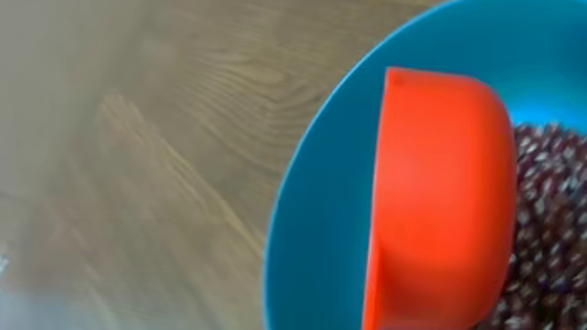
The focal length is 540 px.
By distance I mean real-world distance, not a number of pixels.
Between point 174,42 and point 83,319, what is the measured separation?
0.365m

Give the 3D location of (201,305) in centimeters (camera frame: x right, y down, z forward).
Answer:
(-7.1, 11.3, 44.4)

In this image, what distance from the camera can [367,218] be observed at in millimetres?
258

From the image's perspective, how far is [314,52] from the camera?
1.574 ft

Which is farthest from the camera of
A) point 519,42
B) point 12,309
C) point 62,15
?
point 62,15

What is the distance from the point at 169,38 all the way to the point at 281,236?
0.600m

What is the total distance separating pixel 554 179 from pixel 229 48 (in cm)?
46.8

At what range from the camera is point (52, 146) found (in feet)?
3.017

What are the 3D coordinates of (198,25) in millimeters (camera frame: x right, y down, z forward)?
(-117, -177, 718)

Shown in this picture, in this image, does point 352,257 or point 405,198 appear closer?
point 405,198

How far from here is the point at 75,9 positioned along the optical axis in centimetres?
86.1

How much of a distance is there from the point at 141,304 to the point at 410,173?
1.526 feet

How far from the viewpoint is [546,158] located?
0.208 metres

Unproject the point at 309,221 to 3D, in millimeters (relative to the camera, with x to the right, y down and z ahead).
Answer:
(8, 25, 244)

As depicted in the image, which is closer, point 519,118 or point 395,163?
point 395,163

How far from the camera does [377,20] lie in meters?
0.428

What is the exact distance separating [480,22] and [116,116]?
67.3 centimetres

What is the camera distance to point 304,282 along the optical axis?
0.231 meters

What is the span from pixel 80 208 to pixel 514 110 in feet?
2.119

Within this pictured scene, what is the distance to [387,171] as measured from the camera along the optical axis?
101mm

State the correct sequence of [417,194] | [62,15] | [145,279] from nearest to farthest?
[417,194] < [145,279] < [62,15]

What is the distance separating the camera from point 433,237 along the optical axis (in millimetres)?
99

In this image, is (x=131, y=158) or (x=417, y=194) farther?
(x=131, y=158)
